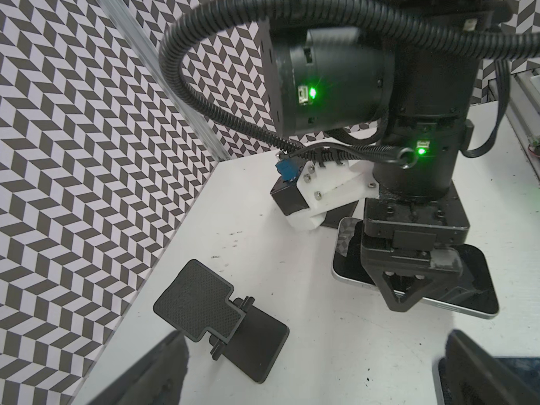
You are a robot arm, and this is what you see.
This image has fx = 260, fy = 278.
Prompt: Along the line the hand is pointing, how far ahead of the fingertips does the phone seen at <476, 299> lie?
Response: 98 mm.

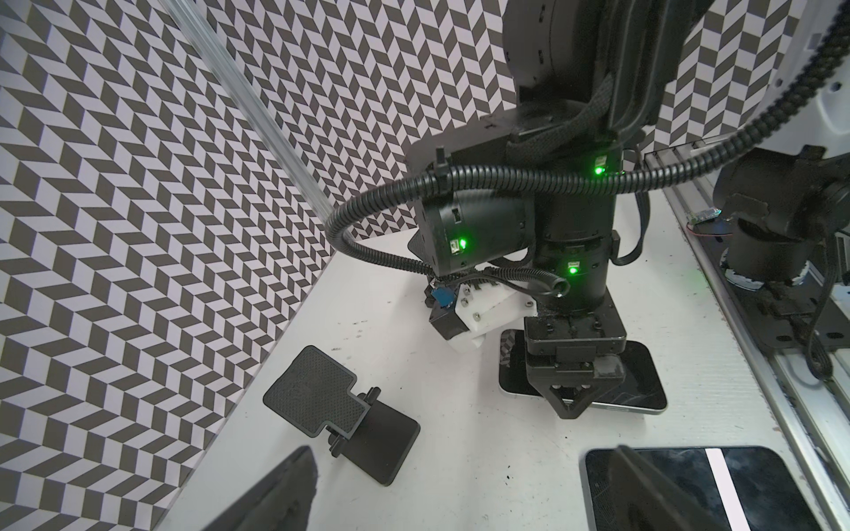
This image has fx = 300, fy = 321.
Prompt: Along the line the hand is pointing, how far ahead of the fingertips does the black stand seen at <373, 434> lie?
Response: 180 mm.

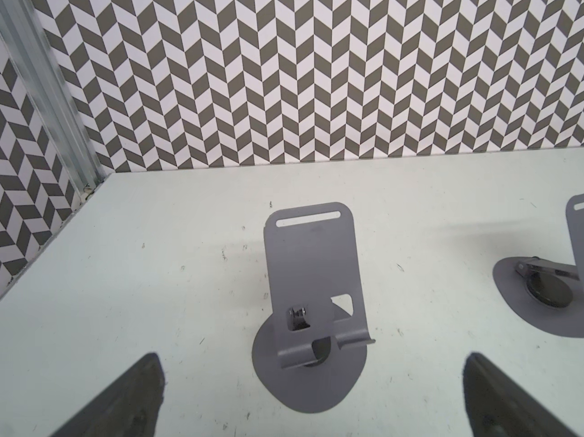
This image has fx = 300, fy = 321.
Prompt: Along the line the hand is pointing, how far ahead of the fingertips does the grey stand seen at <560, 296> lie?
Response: 130 mm.

